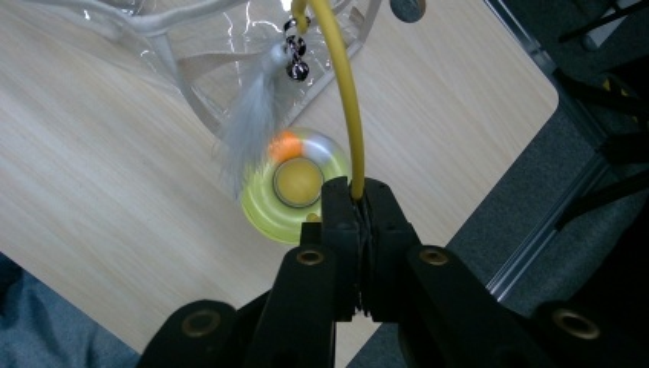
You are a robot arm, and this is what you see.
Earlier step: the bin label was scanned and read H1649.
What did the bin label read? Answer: The bin label read H1649.
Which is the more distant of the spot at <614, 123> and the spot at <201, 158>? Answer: The spot at <614, 123>
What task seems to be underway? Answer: Handling a yellow cord-like item
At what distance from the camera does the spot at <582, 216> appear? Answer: 1.299 metres
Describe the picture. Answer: A black gripper holds a yellow cord-like item above a light wood table with a clear bag, a grey feathery tuft with metal bells, and a round green, orange and grey object with a yellow centre.
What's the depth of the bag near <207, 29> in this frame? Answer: 0.370 metres
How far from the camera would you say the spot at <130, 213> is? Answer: 0.356 metres
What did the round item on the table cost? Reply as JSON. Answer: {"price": null, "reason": "cannot tell from the photo"}
